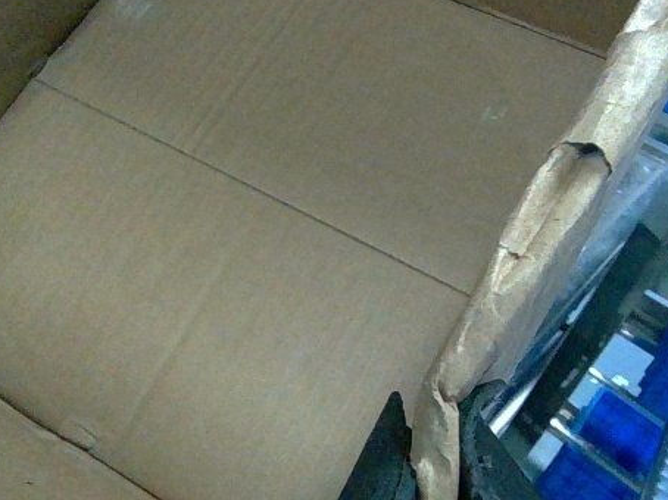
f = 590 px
range to the surface at (253, 16) = 34 cm.
closer one (the surface at (383, 365), the surface at (423, 497)) = The surface at (423, 497).
the surface at (383, 365)–the surface at (224, 316) distance = 8 cm.
